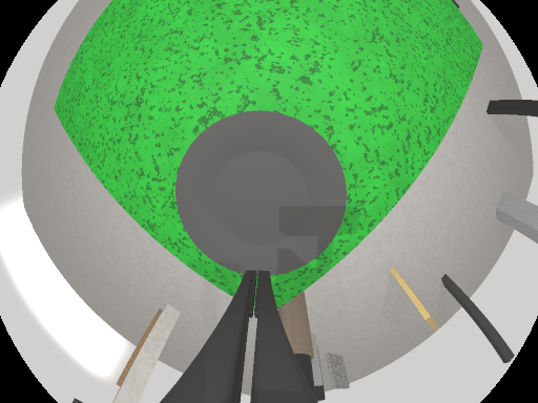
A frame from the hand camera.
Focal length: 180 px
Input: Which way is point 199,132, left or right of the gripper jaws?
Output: left
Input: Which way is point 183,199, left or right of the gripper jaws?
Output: left
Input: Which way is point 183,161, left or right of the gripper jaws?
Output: left
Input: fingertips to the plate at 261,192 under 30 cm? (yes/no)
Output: yes
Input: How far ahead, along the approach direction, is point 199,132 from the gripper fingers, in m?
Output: 0.133 m
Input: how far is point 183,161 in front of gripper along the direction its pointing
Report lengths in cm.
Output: 11.6 cm
